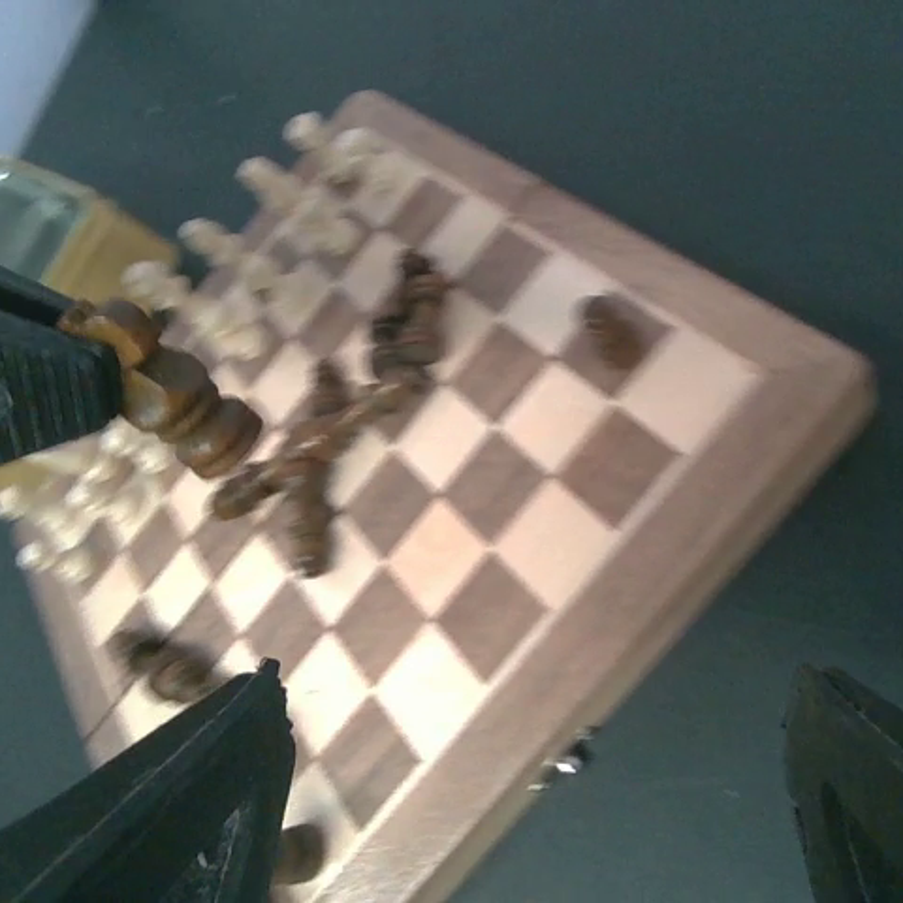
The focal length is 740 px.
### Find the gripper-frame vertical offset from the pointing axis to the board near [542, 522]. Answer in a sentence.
It's 49 millimetres down.

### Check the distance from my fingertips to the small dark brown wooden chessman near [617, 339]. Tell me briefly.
Estimated at 149 millimetres.

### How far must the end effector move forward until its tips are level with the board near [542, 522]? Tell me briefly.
129 millimetres in the pointing direction.

